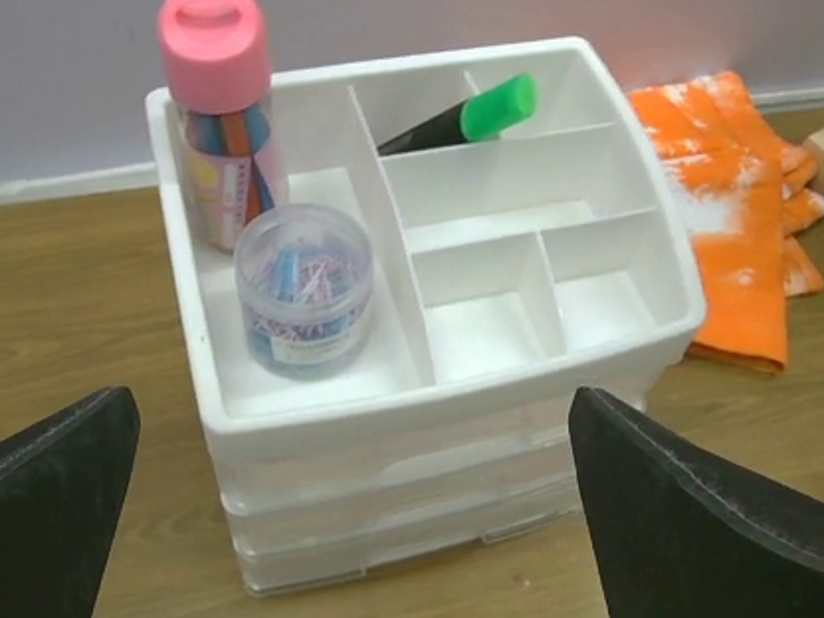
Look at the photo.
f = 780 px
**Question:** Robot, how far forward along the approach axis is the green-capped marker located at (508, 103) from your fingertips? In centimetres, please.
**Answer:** 21.7 cm

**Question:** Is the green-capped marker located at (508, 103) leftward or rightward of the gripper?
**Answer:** Right

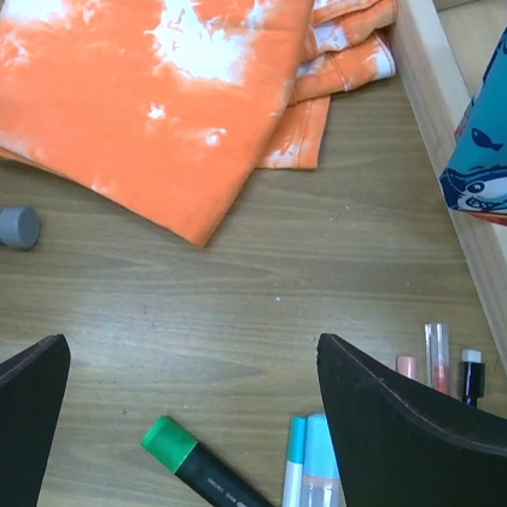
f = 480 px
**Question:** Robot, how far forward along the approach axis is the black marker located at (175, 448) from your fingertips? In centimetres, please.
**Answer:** 4.3 cm

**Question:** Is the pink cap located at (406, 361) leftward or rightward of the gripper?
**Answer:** Right

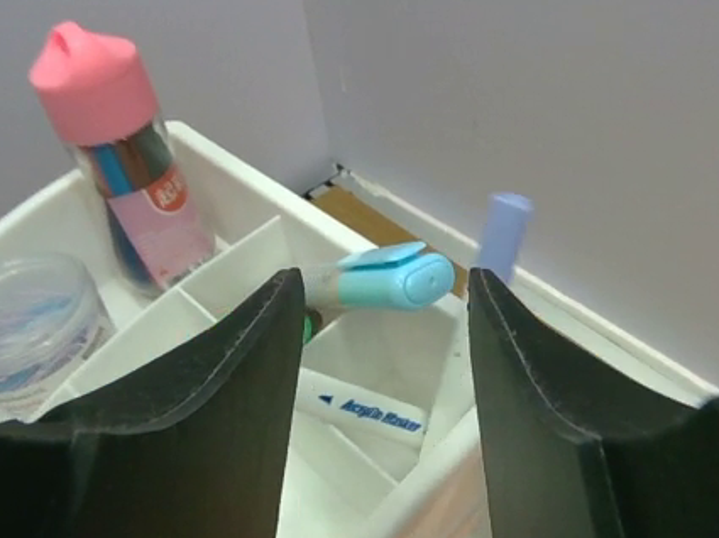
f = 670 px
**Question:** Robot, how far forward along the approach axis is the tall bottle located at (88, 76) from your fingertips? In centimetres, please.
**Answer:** 11.7 cm

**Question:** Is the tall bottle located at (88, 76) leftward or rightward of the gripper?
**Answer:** Left

